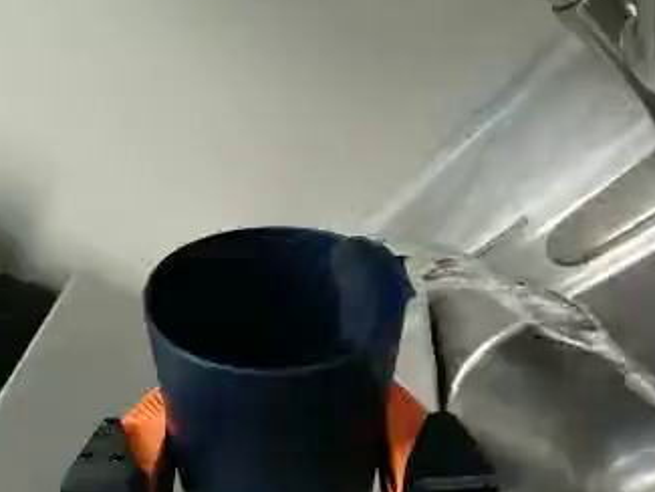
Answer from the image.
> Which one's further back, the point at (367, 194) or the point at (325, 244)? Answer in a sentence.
That would be the point at (367, 194).
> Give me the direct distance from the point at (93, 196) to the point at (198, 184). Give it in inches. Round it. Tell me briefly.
Close to 5 inches.
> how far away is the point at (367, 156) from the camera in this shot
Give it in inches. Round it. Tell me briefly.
Roughly 20 inches.
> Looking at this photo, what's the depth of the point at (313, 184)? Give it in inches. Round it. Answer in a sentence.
It's 21 inches away.
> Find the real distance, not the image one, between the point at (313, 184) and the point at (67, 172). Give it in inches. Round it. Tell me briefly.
11 inches or so.
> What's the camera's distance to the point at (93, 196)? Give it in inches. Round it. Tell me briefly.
Depth: 21 inches.
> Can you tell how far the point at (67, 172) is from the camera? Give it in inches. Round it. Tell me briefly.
Looks like 21 inches.
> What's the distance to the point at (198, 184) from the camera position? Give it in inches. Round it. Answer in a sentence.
The point at (198, 184) sits about 21 inches away.
